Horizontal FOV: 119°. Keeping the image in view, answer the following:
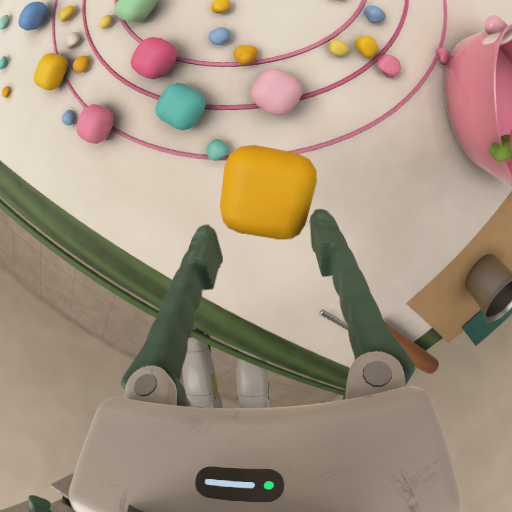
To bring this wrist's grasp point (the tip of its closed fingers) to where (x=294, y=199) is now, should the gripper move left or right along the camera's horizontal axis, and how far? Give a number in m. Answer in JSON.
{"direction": "right", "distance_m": 0.018}

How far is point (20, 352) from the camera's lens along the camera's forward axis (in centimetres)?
119.9

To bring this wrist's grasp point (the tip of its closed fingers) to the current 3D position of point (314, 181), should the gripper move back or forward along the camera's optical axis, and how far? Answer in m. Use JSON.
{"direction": "back", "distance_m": 0.025}

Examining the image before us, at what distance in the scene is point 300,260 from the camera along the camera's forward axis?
397mm

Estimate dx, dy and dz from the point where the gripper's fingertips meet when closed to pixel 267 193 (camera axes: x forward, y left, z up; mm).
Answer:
(-26, -1, 26)

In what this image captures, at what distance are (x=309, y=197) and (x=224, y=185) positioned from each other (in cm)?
5.6

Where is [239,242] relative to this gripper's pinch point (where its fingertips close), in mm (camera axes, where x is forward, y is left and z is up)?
(208, 32, 8)

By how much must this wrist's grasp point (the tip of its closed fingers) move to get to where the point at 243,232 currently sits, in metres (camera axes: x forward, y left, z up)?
(-0.004, 0.015, 0.004)

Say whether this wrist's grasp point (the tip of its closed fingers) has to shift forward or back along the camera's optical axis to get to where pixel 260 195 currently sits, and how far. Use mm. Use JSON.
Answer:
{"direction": "back", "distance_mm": 25}

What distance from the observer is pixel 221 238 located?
1.252ft

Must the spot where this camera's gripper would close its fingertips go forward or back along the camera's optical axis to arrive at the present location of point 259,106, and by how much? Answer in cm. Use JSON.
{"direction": "forward", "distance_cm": 7.8}

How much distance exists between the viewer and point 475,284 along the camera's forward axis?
36.8 cm

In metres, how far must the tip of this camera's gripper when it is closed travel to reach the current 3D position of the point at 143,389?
0.130

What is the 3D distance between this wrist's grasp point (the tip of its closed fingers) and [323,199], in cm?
19.9

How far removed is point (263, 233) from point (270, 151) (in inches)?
2.19

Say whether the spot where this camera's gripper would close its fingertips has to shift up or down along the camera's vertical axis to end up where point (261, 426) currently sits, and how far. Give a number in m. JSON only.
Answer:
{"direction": "down", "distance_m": 0.052}

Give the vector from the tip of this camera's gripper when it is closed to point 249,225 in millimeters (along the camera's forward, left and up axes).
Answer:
(-13, 10, 8)

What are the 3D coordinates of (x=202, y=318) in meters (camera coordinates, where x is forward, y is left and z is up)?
(0.486, 0.110, -0.128)

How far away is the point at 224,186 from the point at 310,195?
5.7 centimetres

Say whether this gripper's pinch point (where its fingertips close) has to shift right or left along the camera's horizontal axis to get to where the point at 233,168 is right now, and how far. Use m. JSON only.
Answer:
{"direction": "left", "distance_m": 0.020}
